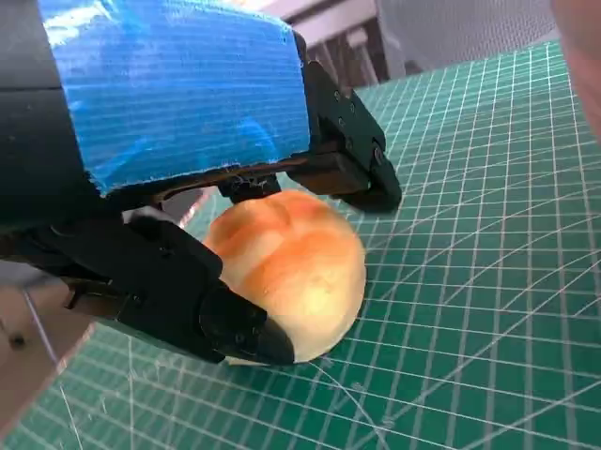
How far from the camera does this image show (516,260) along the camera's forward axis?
0.452 ft

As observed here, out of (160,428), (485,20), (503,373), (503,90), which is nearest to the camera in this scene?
(503,373)

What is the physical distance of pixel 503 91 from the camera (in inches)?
9.14

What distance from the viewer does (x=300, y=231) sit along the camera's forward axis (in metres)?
0.137

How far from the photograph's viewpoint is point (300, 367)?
5.59 inches

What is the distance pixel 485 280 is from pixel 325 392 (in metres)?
0.072

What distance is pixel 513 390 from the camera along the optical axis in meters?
0.106

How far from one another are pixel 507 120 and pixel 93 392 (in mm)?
264

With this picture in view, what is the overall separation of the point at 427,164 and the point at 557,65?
0.113 metres

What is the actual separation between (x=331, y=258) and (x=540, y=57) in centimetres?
22.6

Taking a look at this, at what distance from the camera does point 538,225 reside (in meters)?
0.145

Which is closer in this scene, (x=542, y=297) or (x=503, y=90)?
(x=542, y=297)

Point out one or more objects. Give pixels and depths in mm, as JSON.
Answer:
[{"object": "mat", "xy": [488, 234], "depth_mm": 152}]

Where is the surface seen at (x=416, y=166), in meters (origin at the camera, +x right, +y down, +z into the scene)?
(0.067, -0.035, 0.211)

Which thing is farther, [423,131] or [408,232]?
[423,131]

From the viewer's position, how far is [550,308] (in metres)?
0.119

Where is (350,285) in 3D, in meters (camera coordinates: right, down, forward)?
(0.019, 0.021, 0.133)

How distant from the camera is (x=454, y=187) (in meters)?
0.183
